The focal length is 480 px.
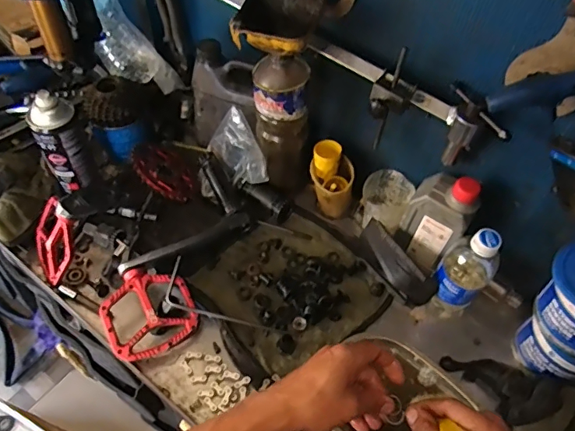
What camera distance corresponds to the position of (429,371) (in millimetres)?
624

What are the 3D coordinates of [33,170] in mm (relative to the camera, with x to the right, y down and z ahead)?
(-393, -70, 746)

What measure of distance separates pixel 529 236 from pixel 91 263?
0.631 meters

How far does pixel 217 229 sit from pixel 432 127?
1.071 ft

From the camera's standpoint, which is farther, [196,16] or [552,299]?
[196,16]

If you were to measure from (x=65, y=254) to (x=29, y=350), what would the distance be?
980mm

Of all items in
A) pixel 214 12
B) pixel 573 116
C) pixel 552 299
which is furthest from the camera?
pixel 214 12

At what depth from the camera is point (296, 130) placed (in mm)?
685

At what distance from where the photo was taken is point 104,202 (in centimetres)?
69.2

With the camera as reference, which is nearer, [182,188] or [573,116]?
[573,116]

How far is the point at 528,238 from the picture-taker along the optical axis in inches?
26.52

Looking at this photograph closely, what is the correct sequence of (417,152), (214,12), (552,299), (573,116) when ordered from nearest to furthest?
1. (573,116)
2. (552,299)
3. (417,152)
4. (214,12)

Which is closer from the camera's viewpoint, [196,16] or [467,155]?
[467,155]

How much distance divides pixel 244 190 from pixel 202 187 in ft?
0.241

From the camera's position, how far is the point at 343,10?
1.899ft

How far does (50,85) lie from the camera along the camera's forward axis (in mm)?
772

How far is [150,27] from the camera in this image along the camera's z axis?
2.758ft

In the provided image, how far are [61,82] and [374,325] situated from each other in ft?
2.060

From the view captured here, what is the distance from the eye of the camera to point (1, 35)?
2.698 feet

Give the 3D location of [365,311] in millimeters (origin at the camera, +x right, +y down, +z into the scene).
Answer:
(109, 135, 677)

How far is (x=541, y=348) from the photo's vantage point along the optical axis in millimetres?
591

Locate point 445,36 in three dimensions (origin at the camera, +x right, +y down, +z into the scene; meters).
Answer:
(0.171, -0.194, 0.522)

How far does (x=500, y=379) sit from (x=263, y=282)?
332 mm
